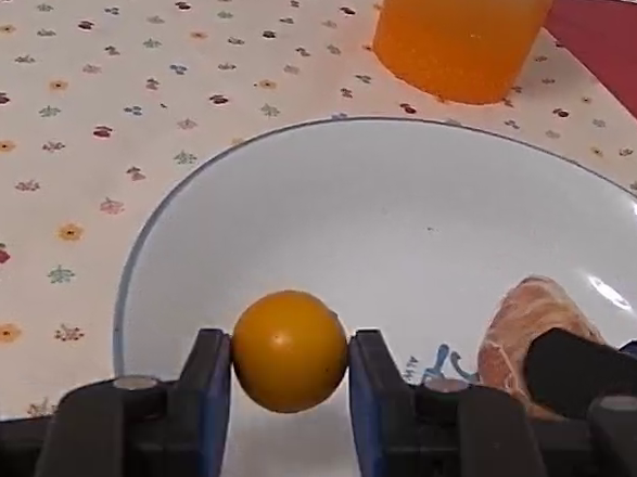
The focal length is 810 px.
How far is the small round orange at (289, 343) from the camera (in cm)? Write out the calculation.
Real size ≈ 2.3 cm
Endpoints: (289, 291), (289, 412)
Size in the image = 412 - 291 = 121 px
Depth = focal length × real size / size in the image = 810 × 2.3 / 121 = 15.4 cm
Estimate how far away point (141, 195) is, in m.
0.269
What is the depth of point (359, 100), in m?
0.351
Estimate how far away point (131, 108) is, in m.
0.307
